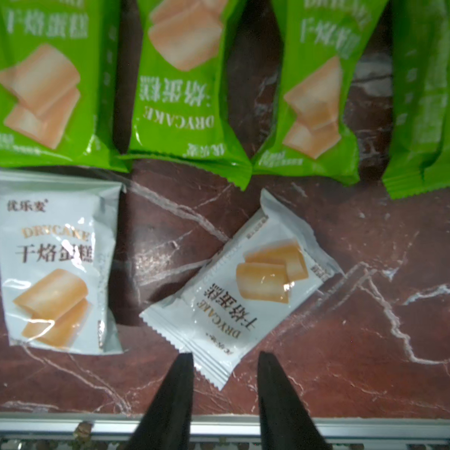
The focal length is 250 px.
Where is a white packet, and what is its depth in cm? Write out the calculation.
Position in the image: (214, 324)
Endpoints: (181, 352), (307, 224)
Span in pixels = √((307 − 181)² + (352 − 224)²) = 180 px
Real span ≈ 8.3 cm
Depth = focal length × real span / span in pixels = 250 × 8.3 / 180 = 11.5 cm
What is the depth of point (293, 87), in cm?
8.2
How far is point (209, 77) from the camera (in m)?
0.088
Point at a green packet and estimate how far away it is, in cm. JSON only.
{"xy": [51, 39], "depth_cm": 8.9}
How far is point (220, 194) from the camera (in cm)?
11.9
